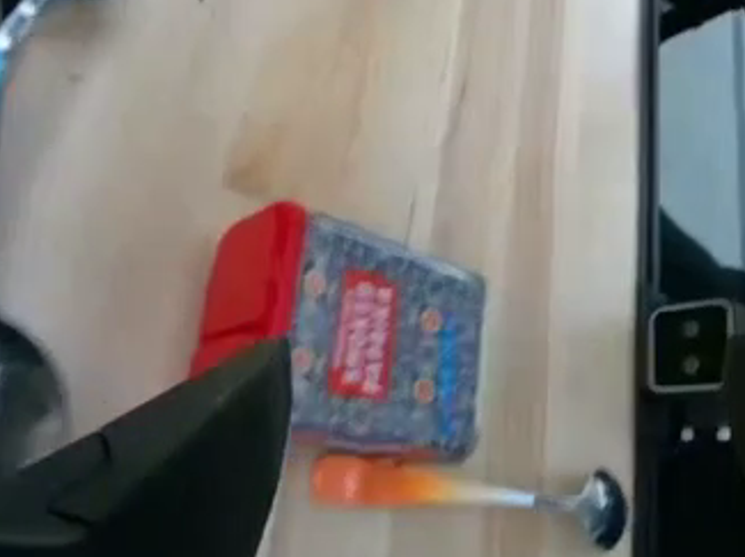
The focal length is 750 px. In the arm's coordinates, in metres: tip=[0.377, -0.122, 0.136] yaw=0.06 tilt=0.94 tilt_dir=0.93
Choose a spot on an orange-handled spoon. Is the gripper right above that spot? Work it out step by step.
Orange-handled spoon: pixel (464, 491)
Where the gripper would land: (143, 423)
Error right in the image ≈ 0.116 m
Error up in the image ≈ -0.020 m
Image right, in the arm's axes = (cos(yaw), sin(yaw)) = (cos(0.06), sin(0.06)) = (0.998, 0.060)
Image up, in the arm's axes = (-sin(yaw), cos(yaw)) = (-0.060, 0.998)
Move = error right · image right + error up · image up = 0.116 · (0.998, 0.060) + (-0.020) · (-0.060, 0.998) = (0.117, -0.013) m
New position = tip + move = (0.377, -0.122) + (0.117, -0.013) = (0.494, -0.135) m
Length of the move = √(0.117² + (-0.013)²) = 0.118 m
Lined up (within 0.02 m)? 0.118 ≥ 0.02, so no
